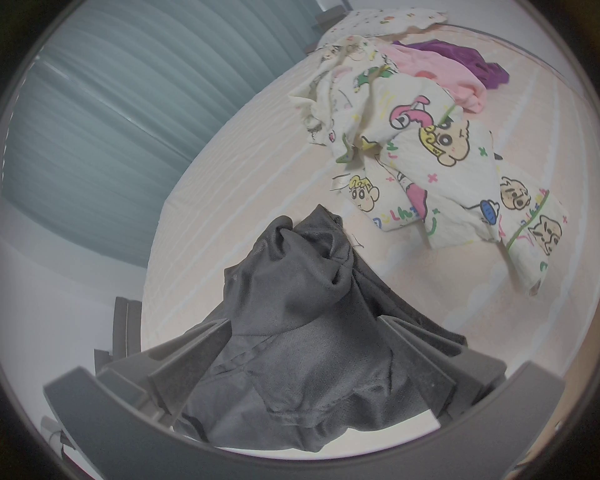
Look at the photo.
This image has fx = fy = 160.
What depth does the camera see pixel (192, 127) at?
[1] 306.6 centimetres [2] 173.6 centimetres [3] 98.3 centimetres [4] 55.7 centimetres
3
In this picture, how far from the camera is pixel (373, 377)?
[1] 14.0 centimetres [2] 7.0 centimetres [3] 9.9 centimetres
3
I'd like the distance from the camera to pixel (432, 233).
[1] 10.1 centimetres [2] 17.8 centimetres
1
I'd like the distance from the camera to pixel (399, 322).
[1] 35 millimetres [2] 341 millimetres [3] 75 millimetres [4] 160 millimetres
3
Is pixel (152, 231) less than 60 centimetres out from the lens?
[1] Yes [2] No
2
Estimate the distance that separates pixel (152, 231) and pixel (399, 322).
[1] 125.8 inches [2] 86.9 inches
2
